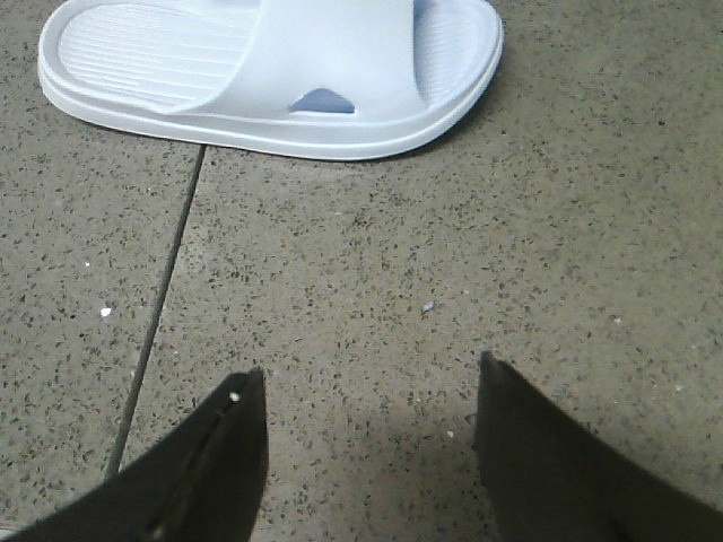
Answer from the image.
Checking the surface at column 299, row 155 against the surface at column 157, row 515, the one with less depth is the surface at column 157, row 515.
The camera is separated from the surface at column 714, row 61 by 0.31m.
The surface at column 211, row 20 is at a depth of 0.30m.
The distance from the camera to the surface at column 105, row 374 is 0.23m.
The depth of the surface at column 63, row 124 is 0.30m.
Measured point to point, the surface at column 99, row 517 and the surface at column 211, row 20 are 0.29m apart.
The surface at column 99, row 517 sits 0.07m from the camera.
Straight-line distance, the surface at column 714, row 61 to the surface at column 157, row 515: 0.36m.
